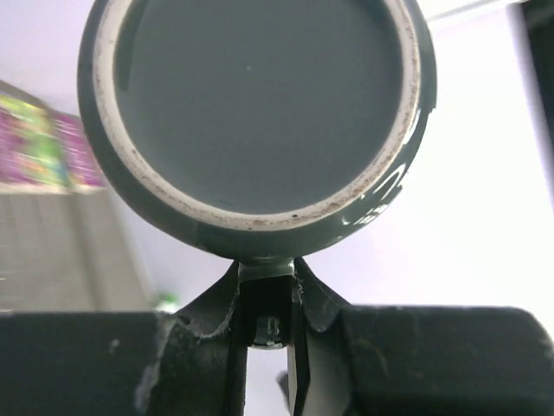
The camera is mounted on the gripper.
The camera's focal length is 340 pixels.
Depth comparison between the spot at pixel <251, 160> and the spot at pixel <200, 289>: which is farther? The spot at pixel <200, 289> is farther.
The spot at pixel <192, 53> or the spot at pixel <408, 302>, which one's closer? Pretty sure it's the spot at pixel <192, 53>.
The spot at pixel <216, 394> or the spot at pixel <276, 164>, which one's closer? The closer one is the spot at pixel <216, 394>.
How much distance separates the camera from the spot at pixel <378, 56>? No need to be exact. The camera is 84 millimetres from the spot at pixel <378, 56>.
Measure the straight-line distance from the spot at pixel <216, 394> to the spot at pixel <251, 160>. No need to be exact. About 50 millimetres apart.
